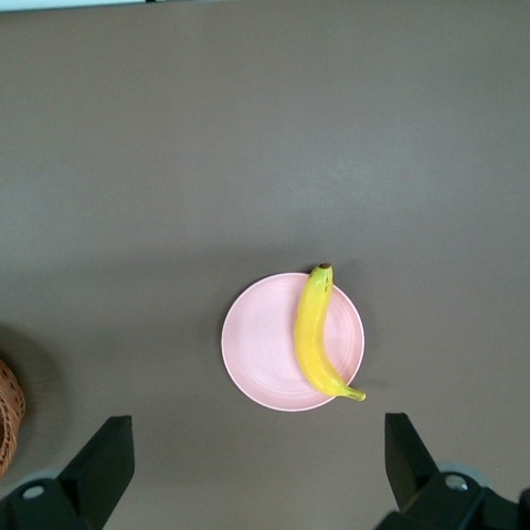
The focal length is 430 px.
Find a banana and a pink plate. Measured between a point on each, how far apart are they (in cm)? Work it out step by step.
Banana: at (315, 364), depth ≈ 58.9 cm
Pink plate: at (258, 326), depth ≈ 60.3 cm
Gap in the image plane ≈ 9.4 cm
Depth gap = 60.3 - 58.9 = 1.4 cm
Straight-line distance = sqrt(gap in the image plane^2 + depth gap^2) = sqrt(9.4^2 + 1.4^2) = 9.5 cm
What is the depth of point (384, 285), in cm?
60.7
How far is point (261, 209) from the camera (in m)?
0.59
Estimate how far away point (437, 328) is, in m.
0.62
